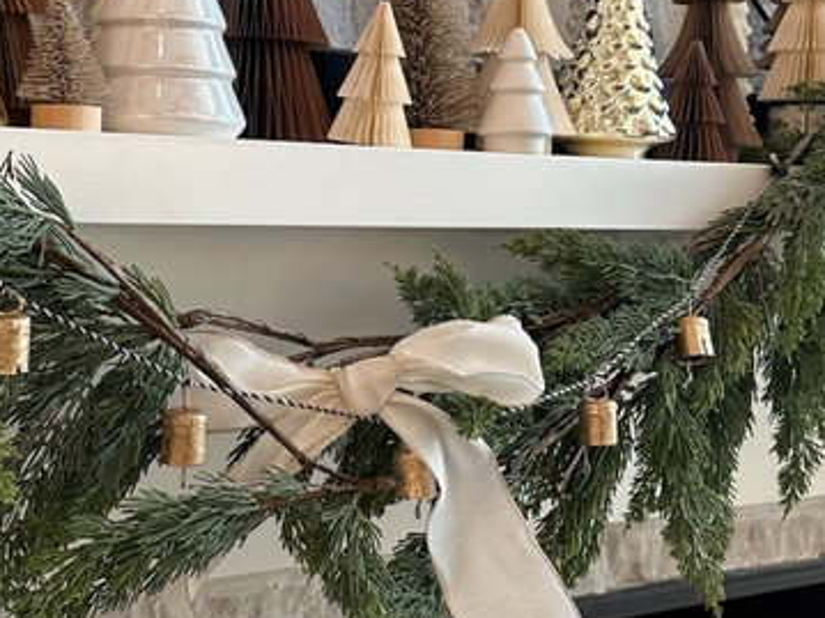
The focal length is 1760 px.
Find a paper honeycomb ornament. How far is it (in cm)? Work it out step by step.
Position in the image: (375, 88)
Endpoints: (368, 143), (384, 1)
Size in pixels = √((384 − 368)² + (143 − 1)²) = 143 px
True size ≈ 12.8 cm
Distance = focal length × true size ÷ size in pixels = 1760 × 12.8 ÷ 143 = 157.5 cm
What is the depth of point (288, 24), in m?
1.588
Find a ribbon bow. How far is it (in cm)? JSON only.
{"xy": [460, 465], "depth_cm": 147.9}
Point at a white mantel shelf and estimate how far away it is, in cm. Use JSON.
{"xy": [359, 180], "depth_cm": 150.5}
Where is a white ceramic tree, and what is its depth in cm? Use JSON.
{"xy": [166, 28], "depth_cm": 147.8}
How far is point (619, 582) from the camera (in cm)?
210.6
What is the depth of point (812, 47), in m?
1.863
